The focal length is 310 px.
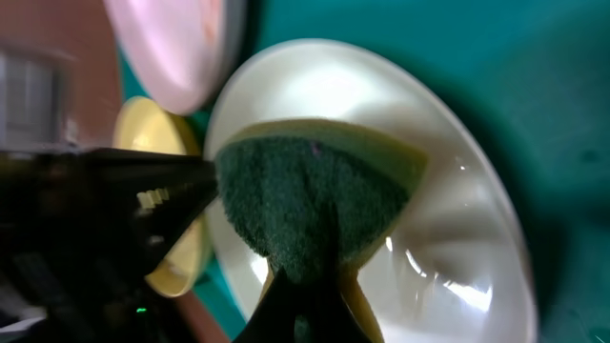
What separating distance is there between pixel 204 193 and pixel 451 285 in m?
0.139

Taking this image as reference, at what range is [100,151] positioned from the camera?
6.19 inches

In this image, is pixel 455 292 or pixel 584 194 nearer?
pixel 584 194

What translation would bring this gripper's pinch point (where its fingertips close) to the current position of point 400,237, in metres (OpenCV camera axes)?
(0.041, -0.007, 0.034)

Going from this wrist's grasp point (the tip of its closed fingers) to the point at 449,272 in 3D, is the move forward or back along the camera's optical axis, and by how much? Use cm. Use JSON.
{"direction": "forward", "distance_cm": 2.2}

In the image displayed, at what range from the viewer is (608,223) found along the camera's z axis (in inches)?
3.18

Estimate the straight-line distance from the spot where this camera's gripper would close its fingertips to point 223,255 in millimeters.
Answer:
147

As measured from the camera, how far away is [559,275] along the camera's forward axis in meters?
0.091

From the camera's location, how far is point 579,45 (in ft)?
0.254

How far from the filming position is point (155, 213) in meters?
0.170

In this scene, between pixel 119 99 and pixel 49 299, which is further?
pixel 119 99

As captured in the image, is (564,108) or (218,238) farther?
(218,238)

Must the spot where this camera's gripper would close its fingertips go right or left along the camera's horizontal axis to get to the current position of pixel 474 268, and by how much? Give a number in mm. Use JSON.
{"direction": "right", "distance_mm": 62}

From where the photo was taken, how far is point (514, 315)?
10.2 centimetres

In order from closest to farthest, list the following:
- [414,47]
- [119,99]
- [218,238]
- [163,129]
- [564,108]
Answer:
[564,108] → [414,47] → [218,238] → [163,129] → [119,99]

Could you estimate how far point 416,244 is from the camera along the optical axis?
0.125 metres

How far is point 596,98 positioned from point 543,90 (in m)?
0.011

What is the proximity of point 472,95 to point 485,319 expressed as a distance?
79mm

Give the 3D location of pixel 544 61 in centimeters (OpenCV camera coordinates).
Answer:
(6.5, -2.9, 8.3)

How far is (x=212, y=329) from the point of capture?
29.0 centimetres

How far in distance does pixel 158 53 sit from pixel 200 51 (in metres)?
0.060

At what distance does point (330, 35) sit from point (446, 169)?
0.072m

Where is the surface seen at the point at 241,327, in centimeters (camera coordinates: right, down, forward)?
(-4.9, 12.6, 24.7)

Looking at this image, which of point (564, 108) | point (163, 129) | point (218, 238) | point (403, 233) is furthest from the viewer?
point (163, 129)

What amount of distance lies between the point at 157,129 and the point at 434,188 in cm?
24.5

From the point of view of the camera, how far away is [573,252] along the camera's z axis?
87 millimetres

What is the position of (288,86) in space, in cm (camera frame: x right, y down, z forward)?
(-0.7, -4.2, 15.3)
